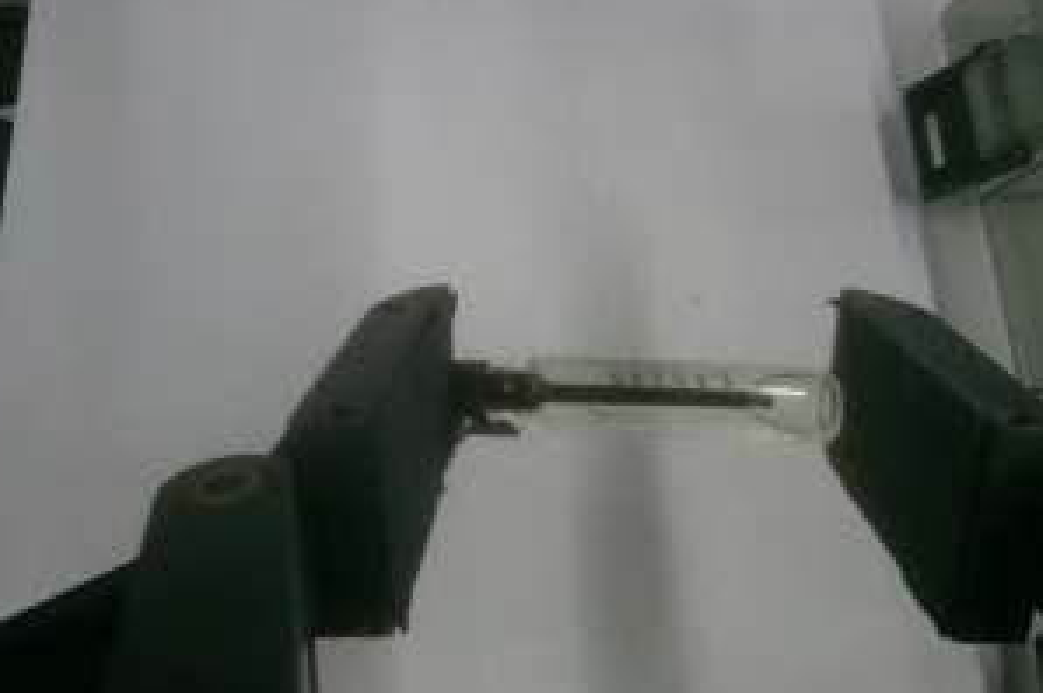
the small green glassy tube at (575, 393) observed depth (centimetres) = 8.5
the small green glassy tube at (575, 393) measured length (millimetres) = 39
